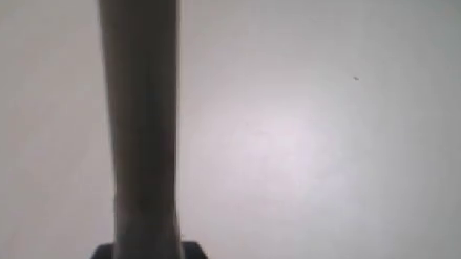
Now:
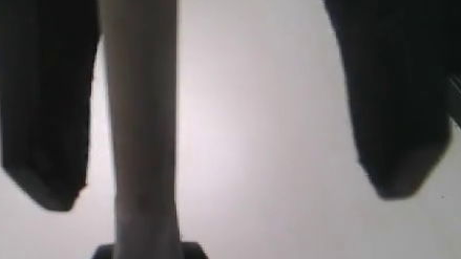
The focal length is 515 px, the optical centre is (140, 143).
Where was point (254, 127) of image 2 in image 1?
out of view
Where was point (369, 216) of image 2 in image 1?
out of view
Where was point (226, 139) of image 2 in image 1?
[434, 195]
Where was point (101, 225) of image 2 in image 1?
[290, 231]
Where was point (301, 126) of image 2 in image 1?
out of view
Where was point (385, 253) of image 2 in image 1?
out of view
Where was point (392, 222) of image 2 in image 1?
out of view
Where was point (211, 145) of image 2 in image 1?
[417, 195]
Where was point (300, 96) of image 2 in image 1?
out of view
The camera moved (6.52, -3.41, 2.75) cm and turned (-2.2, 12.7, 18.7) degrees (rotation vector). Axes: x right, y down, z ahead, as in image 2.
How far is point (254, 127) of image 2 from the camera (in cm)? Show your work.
Match in image 1: out of view, so can't triangulate
Estimated depth ≈ 44.4 cm
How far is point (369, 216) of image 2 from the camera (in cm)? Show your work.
Match in image 1: out of view, so can't triangulate
Estimated depth ≈ 37.8 cm
